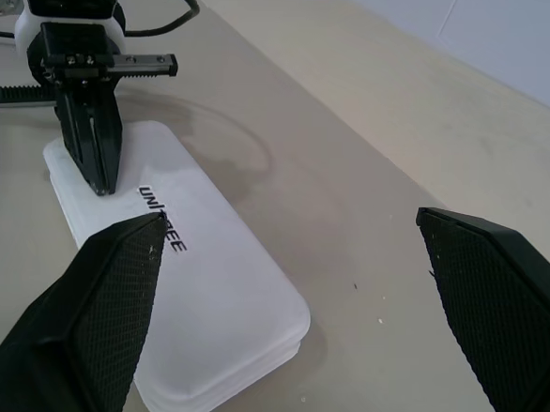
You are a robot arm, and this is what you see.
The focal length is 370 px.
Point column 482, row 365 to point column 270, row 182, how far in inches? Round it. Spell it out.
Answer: Nine inches
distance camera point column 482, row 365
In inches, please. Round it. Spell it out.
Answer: Three inches
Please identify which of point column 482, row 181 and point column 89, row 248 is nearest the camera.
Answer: Point column 89, row 248
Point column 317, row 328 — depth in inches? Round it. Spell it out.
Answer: Eight inches
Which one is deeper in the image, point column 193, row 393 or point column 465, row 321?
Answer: Point column 193, row 393
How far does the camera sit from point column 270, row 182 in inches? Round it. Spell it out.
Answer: Eleven inches
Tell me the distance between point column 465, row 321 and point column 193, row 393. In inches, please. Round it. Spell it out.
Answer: Five inches
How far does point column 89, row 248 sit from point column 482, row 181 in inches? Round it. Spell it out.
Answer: Fifteen inches
